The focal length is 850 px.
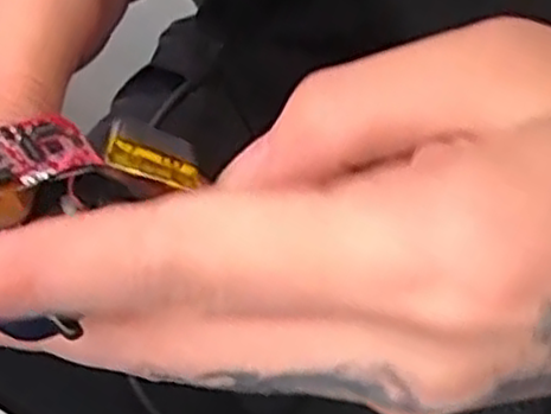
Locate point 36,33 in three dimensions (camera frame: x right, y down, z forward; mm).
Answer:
(-50, -36, 174)

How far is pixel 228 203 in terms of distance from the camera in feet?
0.410

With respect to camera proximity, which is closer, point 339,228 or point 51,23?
point 339,228

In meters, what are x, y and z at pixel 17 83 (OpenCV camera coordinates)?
(-0.052, -0.025, 0.170)

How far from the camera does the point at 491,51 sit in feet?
0.503

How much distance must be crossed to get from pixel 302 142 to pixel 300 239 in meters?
0.044

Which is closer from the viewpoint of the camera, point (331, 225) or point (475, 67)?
point (331, 225)

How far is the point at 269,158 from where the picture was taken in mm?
168

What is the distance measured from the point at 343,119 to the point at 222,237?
0.047 meters

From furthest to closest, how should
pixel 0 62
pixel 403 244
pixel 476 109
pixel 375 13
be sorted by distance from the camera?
pixel 375 13 > pixel 0 62 > pixel 476 109 > pixel 403 244

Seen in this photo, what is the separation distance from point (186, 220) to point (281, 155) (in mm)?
46

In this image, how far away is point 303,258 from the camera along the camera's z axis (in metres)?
0.123

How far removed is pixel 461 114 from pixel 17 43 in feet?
0.295

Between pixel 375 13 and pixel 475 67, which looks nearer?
pixel 475 67

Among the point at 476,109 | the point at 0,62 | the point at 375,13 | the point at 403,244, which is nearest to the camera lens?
the point at 403,244

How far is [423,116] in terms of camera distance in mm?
154

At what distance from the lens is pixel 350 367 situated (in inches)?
5.55

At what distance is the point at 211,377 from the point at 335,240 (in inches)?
1.61

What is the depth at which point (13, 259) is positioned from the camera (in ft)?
0.414

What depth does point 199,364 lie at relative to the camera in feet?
0.481

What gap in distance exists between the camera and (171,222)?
0.407ft

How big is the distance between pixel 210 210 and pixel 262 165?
0.045 meters

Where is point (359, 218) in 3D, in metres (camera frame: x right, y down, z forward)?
(0.012, 0.002, 0.124)
